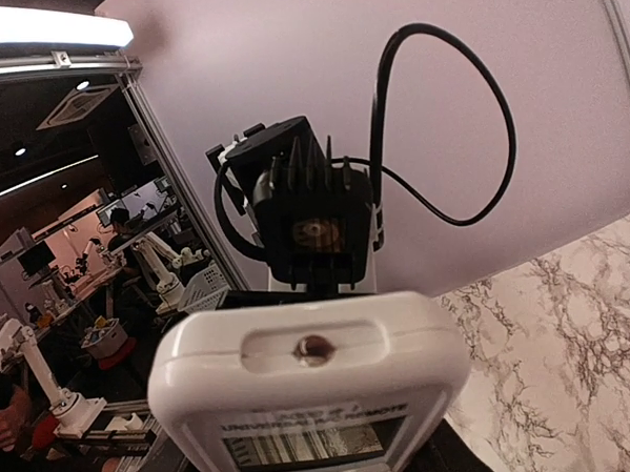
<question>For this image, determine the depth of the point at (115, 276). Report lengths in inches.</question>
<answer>124.3 inches.</answer>
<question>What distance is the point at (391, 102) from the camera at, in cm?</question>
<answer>64.3 centimetres.</answer>
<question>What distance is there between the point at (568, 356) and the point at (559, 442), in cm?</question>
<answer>14.2 centimetres.</answer>
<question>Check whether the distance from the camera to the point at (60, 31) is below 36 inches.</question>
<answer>Yes.</answer>
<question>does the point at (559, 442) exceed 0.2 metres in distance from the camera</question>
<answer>Yes.</answer>
